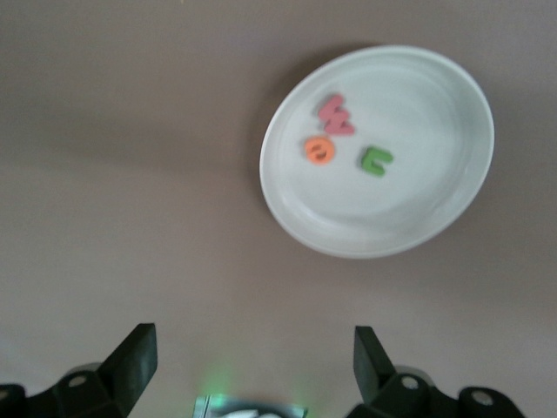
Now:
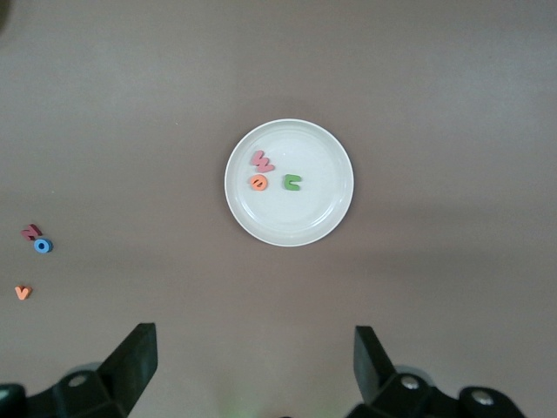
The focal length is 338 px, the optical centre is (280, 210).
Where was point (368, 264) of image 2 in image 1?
[434, 284]
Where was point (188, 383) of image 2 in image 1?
[159, 360]
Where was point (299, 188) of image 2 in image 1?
[383, 173]
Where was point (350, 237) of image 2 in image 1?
[426, 249]
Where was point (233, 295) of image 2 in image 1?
[236, 287]
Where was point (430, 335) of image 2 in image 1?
[467, 360]
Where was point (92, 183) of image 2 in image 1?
[2, 84]
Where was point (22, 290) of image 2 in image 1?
out of view
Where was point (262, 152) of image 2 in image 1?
[341, 99]
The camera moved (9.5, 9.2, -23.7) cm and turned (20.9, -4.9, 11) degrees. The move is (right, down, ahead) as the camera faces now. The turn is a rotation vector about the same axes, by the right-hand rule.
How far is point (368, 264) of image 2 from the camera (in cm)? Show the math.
In image 1: (434, 284)
Lens distortion: small
Corrected for the turn = (434, 284) rotated by (-20.9, 4.9, -11) degrees = (525, 395)
Shift in x = 525 - 368 = 157 px
Pixels from centre = 525 - 280 = 245 px
Depth = (focal length * move right - pixels from centre * move ahead) / shift = (338 * 9.5 - 245 * (-23.7)) / 157 = (3211 - (-5806.5)) / 157 = 9017.5 / 157 = 57.4 cm
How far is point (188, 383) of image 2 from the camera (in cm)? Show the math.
In image 1: (159, 360)
Lens distortion: small
Corrected for the turn = (159, 360) rotated by (-20.9, 4.9, -11) degrees = (213, 564)
Shift in y = 564 - 383 = 181 px
Pixels from centre = 564 - 210 = 354 px
Depth = (focal length * move down - pixels from centre * move ahead) / shift = (338 * 9.2 - 354 * (-23.7)) / 181 = (3109.6 - (-8389.8)) / 181 = 11499.4 / 181 = 63.5 cm
